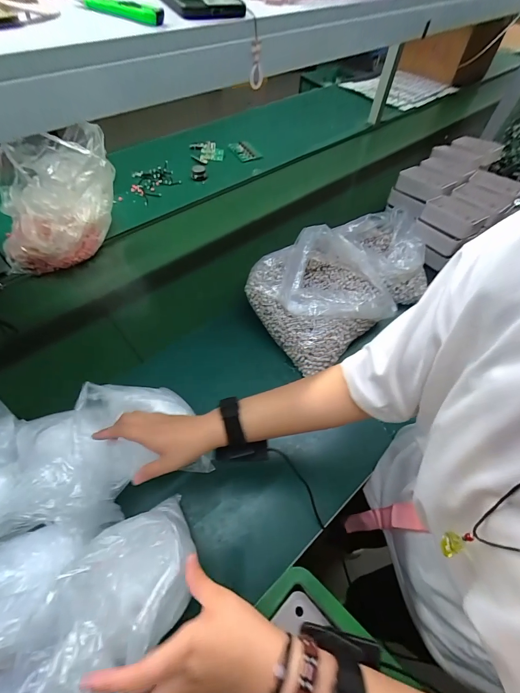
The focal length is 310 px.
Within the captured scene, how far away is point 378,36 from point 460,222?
0.42 metres

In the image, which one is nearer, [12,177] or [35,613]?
[35,613]

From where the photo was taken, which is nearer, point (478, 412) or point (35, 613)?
point (478, 412)

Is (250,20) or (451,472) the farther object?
(250,20)

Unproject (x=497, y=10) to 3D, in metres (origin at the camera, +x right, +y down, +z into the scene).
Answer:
(0.497, -0.701, 0.702)

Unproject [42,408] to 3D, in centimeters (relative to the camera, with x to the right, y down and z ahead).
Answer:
(-49.3, 14.2, 68.8)

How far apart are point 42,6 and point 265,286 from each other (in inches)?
17.46

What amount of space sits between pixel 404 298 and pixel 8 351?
2.846 ft

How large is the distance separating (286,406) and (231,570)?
0.860 feet

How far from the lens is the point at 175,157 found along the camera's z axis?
1042mm

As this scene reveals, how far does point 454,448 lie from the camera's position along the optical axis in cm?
24.7

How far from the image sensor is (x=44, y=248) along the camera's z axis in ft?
2.36

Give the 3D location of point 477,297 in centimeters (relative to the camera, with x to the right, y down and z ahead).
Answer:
(15.7, -3.4, 23.1)

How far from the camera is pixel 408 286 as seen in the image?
0.73 meters

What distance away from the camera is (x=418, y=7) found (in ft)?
1.82

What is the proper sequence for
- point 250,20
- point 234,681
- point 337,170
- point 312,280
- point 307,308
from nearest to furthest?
point 234,681, point 250,20, point 307,308, point 312,280, point 337,170

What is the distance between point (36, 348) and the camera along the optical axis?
0.65 m

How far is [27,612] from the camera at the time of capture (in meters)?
0.32

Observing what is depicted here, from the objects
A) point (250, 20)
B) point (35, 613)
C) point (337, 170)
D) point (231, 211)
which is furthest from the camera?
point (337, 170)

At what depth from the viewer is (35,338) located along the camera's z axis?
0.64 m

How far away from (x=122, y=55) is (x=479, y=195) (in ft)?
2.82

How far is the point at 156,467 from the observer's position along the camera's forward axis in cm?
36.4

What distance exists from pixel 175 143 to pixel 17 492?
3.490ft
